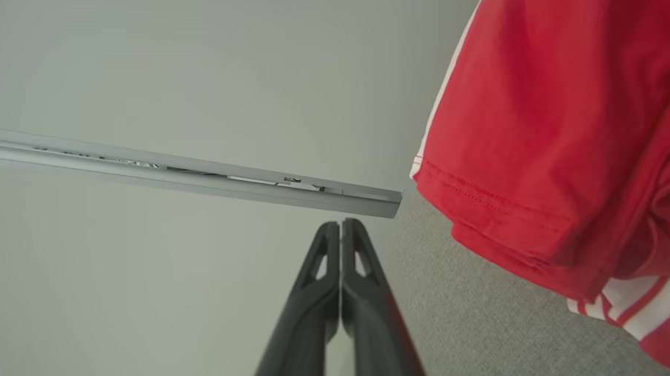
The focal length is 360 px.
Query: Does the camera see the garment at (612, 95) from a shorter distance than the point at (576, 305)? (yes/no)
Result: Yes.
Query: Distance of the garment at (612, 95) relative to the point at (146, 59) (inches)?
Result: 26.6 in.
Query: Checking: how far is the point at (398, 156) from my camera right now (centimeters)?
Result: 75.9 cm.
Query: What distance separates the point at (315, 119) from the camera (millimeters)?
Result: 701 mm.
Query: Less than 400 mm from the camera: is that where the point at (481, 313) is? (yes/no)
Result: Yes.
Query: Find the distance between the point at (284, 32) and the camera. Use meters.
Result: 0.612 m.
